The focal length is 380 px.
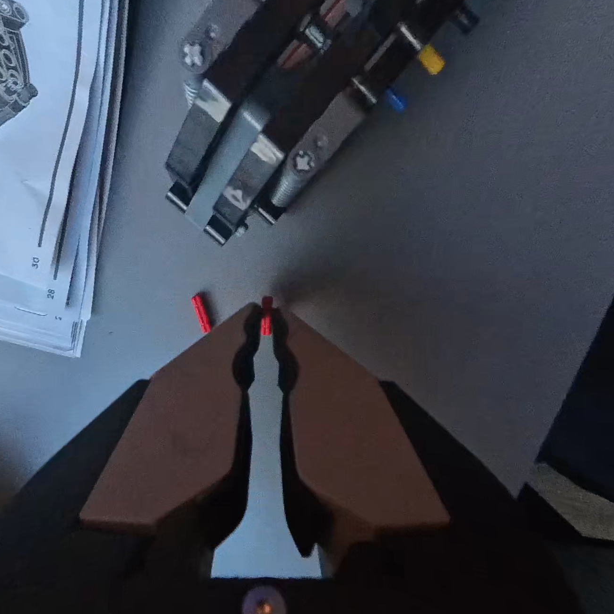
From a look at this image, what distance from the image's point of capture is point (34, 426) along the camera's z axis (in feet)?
0.491

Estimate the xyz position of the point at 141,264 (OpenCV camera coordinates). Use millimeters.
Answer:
(-68, -17, 150)

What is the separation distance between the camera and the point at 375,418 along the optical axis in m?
0.084

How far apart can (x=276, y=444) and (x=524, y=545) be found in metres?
0.122

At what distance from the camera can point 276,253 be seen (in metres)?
0.159

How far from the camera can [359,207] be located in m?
0.163

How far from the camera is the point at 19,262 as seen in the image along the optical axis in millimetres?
129

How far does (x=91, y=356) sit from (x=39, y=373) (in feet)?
0.076

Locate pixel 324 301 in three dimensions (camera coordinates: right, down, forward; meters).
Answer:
(0.006, -0.002, 0.165)

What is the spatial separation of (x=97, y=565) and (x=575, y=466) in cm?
36.6

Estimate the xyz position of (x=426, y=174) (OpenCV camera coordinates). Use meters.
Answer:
(0.046, -0.052, 0.165)

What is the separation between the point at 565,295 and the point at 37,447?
24.3cm

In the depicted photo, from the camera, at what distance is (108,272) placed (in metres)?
0.148

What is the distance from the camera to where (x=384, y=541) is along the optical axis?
0.060 meters

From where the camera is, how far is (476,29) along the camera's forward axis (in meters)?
0.161

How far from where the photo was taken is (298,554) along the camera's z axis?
0.585ft
